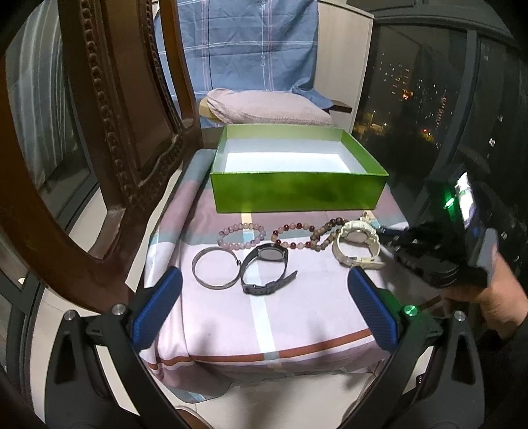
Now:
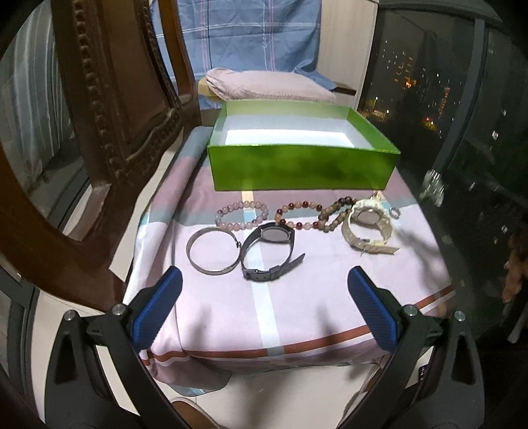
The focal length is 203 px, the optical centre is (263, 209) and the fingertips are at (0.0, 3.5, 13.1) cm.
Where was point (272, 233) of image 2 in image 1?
[269, 252]
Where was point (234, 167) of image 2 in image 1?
[235, 191]
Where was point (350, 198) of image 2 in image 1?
[341, 218]
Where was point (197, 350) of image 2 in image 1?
[201, 355]
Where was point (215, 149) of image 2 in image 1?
[218, 176]
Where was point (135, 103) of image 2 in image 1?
[144, 131]
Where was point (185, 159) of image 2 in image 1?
[189, 182]
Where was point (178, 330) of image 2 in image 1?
[185, 337]
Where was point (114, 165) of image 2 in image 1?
[127, 191]
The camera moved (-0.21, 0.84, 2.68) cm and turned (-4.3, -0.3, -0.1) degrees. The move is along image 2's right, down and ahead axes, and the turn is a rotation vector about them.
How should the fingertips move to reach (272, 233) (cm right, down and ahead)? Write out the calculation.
Same point in image 1: (269, 252)
Lens distortion: small
Corrected for the turn = (269, 252) rotated by (4.3, 0.3, 0.1) degrees = (270, 236)
Parallax in y = 236 - 233 = 3 px, too small to triangulate
Depth ≈ 21.7 cm
Right of the camera = (x - centre x) · depth / focal length = (272 - 263) · 21.7 / 203 = 1.0 cm
Down from the camera = (y - centre y) · depth / focal length = (233 - 209) · 21.7 / 203 = 2.6 cm
From the fingertips = (right, down, depth) - fingertips = (1.0, 2.6, 21.7) - (0.0, 3.5, 13.1) = (1.0, -0.9, 8.6) cm
Between the fingers? no
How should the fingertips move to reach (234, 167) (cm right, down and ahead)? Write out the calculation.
Same point in image 1: (235, 191)
Lens distortion: small
Corrected for the turn = (235, 191) rotated by (4.3, 0.3, 0.1) degrees = (236, 175)
Parallax in y = 175 - 167 = 8 px, too small to triangulate
Depth ≈ 25.4 cm
Right of the camera = (x - centre x) · depth / focal length = (234 - 263) · 25.4 / 203 = -3.6 cm
Down from the camera = (y - centre y) · depth / focal length = (167 - 209) · 25.4 / 203 = -5.3 cm
From the fingertips = (right, down, depth) - fingertips = (-3.6, -5.3, 25.4) - (0.0, 3.5, 13.1) = (-3.6, -8.8, 12.3) cm
Between the fingers? no
